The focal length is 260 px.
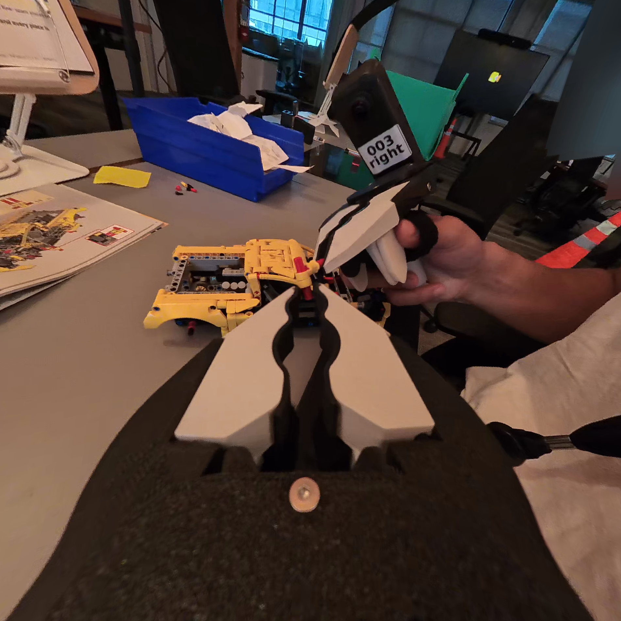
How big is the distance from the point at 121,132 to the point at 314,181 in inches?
18.63

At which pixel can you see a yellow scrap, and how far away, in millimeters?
(121, 177), 472 millimeters

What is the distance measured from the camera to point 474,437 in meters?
0.063

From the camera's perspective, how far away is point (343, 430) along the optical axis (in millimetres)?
72

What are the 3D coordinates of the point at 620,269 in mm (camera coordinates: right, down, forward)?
(367, -48, 310)

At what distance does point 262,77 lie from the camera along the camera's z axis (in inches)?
174.27

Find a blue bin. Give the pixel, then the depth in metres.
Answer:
[214,151], 0.480 metres

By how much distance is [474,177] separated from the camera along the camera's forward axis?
1.141 meters

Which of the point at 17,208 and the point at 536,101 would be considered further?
the point at 536,101

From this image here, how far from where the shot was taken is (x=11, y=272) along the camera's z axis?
0.855ft

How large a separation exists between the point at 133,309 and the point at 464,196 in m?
1.302

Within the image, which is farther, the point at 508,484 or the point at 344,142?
the point at 344,142

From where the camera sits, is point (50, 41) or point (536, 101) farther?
point (536, 101)

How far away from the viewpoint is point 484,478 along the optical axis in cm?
5.6

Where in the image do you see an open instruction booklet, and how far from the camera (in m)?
[65,232], 0.335 m

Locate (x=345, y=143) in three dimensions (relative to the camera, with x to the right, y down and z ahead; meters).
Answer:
(0.150, -0.717, 1.138)

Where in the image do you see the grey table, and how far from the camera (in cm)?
(82,354), 23.0 cm

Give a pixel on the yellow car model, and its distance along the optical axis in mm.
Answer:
[214,279], 293 mm

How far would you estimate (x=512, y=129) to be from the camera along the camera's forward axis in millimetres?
1069

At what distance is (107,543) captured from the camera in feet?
0.150

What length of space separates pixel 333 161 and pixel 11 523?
0.989 metres

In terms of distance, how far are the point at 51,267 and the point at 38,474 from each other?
0.219m
